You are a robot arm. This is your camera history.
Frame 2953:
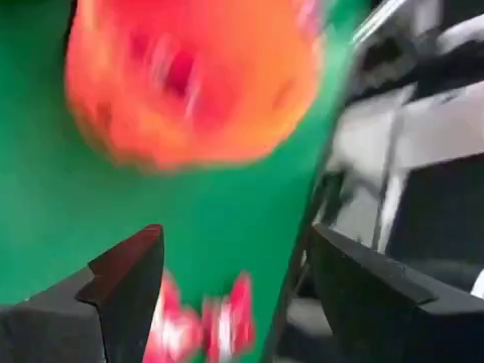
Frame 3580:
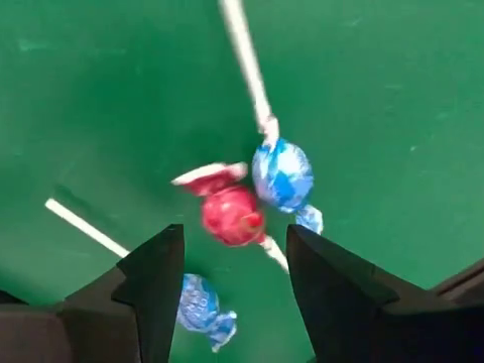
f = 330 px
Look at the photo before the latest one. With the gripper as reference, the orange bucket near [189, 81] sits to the left.
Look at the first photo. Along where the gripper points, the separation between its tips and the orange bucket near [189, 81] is 227 mm.
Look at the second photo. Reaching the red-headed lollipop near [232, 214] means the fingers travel 2 mm left, 7 mm up and 6 mm forward.
